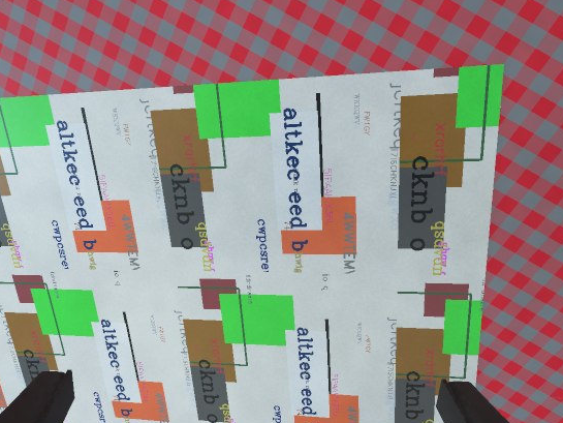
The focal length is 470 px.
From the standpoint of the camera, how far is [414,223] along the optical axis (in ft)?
0.496

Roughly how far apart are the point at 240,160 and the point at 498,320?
99 millimetres

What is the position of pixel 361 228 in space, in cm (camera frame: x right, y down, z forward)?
(2.6, 0.5, 15.4)

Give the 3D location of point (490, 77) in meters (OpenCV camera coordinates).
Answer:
(0.058, -0.037, 0.134)

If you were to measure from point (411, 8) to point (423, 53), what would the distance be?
0.48 inches

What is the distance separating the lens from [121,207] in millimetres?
165

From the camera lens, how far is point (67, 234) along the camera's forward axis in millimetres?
173

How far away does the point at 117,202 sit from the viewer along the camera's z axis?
0.165m

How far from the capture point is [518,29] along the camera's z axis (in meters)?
0.129

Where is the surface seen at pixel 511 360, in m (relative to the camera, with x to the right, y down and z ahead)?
(0.077, 0.050, 0.163)

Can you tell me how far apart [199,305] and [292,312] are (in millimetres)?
35

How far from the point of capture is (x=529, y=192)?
0.469ft

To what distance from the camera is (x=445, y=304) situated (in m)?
0.159

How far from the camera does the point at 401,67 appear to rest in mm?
136

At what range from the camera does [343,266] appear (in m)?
0.160

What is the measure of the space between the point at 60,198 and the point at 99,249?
0.023 meters
